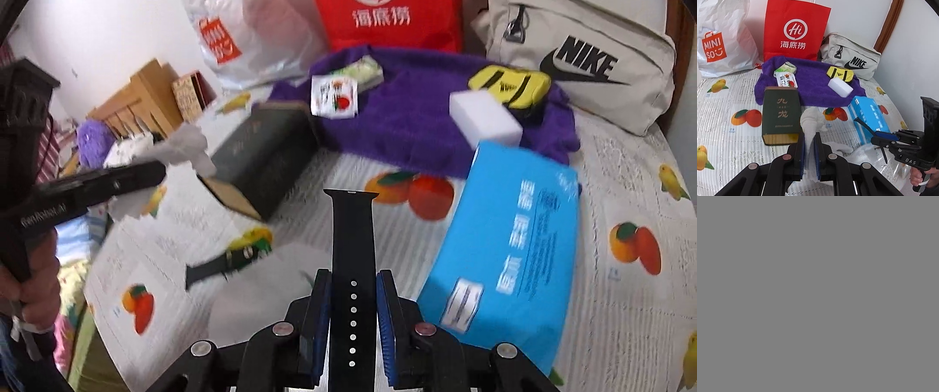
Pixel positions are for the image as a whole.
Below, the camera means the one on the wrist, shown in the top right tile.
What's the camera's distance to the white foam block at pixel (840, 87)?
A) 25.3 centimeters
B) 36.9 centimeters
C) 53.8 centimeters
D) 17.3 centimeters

B)

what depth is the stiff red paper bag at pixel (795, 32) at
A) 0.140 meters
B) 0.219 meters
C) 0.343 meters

C)

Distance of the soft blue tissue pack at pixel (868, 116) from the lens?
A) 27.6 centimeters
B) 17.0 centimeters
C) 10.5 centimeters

A)

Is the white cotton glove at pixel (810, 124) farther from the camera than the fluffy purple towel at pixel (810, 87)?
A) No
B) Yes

A)

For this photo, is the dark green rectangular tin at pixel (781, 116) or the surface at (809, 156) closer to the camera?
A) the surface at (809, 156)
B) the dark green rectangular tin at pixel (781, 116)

A)

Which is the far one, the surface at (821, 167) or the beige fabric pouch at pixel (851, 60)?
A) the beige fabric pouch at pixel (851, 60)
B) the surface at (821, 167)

A)

